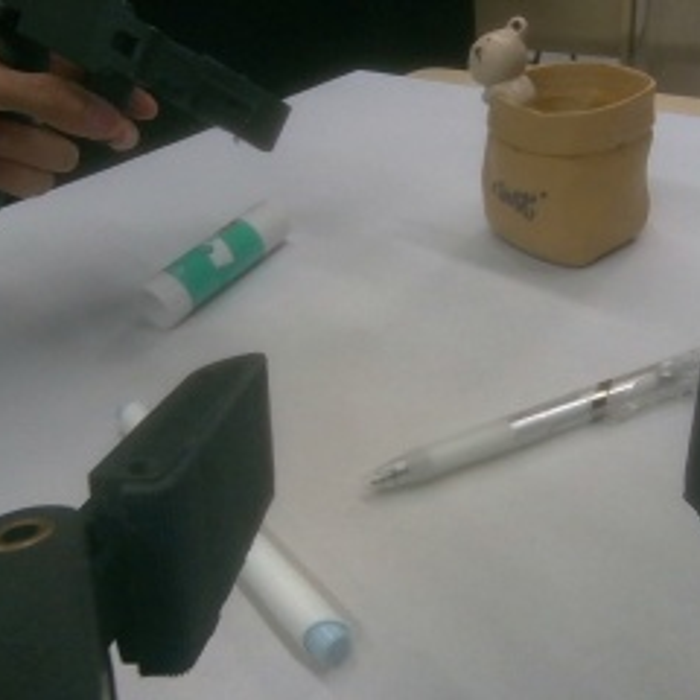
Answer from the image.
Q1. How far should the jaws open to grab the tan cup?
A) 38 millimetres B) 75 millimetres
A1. B) 75 millimetres

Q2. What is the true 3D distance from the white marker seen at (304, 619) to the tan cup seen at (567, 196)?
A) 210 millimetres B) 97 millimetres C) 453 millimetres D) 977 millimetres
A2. A) 210 millimetres

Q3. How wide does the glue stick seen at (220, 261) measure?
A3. 24 millimetres.

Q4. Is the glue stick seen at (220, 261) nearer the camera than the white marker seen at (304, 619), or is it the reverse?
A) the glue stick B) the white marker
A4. B) the white marker

